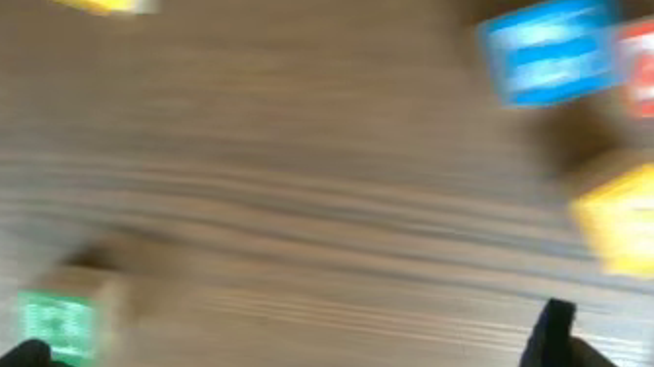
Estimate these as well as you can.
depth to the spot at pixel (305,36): 0.25 m.
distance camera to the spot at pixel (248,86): 0.25 m.
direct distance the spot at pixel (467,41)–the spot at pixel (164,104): 0.12 m.
